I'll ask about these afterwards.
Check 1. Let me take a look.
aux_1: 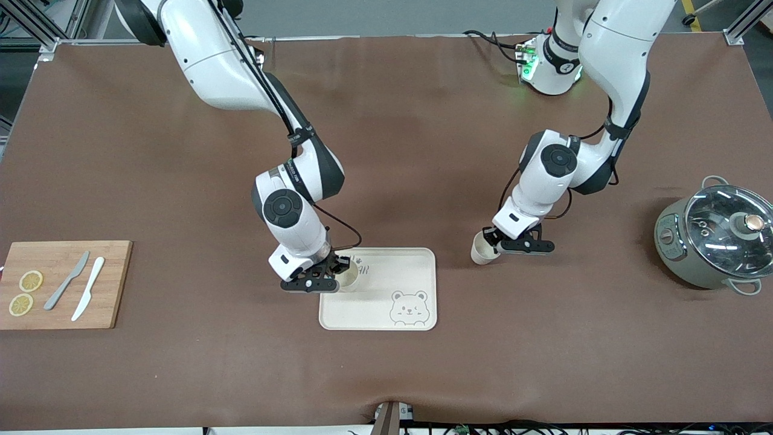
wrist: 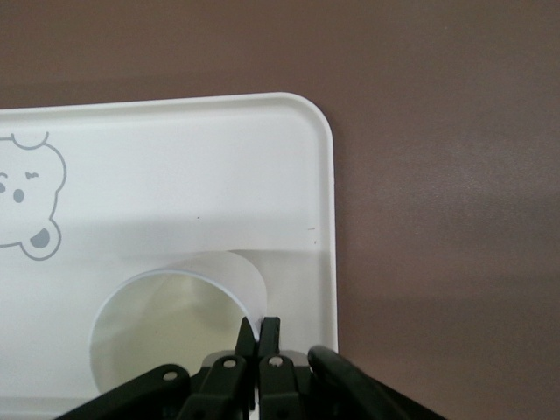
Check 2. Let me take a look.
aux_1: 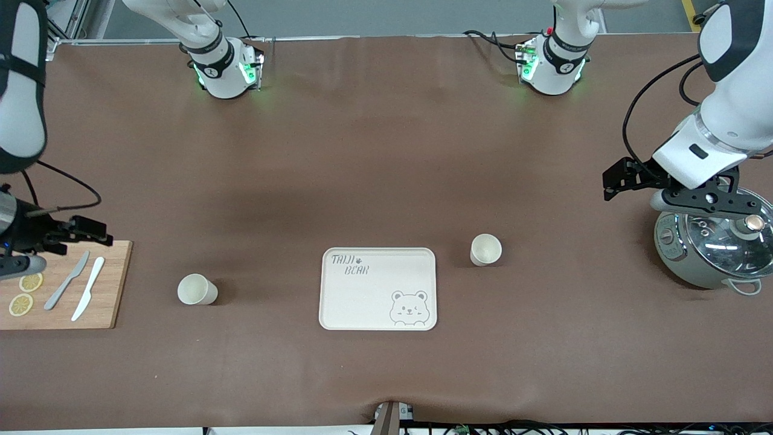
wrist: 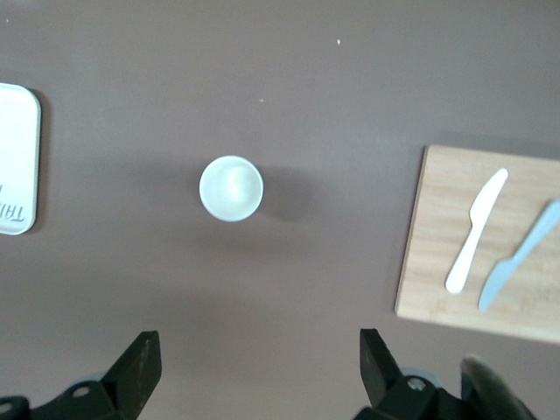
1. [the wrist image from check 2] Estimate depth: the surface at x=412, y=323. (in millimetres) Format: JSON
{"answer_mm": 481}
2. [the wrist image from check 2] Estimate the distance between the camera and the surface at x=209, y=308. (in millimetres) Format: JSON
{"answer_mm": 506}
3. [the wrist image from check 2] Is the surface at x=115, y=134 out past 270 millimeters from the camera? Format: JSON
{"answer": true}
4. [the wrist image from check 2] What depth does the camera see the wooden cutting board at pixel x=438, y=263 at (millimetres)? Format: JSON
{"answer_mm": 457}
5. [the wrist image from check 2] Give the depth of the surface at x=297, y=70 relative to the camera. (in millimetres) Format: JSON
{"answer_mm": 454}
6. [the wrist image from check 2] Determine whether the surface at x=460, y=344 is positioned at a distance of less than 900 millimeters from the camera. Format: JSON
{"answer": true}
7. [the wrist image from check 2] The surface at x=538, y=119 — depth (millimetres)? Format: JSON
{"answer_mm": 433}
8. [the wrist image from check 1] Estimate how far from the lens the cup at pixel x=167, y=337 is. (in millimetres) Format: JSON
{"answer_mm": 189}
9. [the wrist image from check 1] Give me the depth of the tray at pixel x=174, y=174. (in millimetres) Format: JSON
{"answer_mm": 227}
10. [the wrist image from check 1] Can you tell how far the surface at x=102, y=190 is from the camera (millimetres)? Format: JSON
{"answer_mm": 232}
